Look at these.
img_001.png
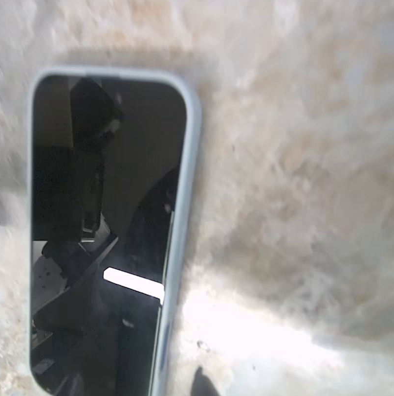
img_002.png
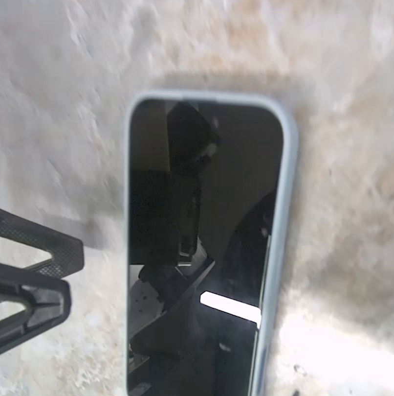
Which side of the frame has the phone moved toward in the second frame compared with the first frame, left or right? Right
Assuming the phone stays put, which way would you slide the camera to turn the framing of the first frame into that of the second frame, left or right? Left
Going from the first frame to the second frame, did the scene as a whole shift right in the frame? Yes
